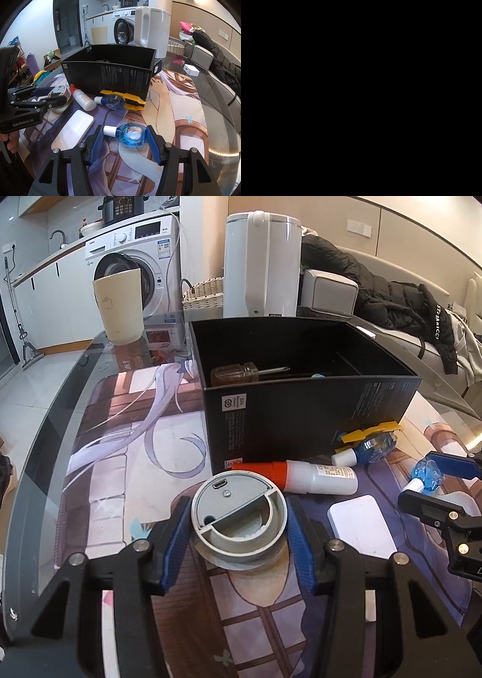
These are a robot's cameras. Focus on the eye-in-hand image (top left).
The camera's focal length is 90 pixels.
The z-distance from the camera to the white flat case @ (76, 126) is 124 mm.
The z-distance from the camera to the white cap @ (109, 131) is 110 mm.
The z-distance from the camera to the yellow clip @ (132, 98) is 136 mm.
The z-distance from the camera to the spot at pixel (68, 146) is 102 mm.
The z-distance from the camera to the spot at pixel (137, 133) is 106 mm.
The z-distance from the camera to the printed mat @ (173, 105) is 162 mm.
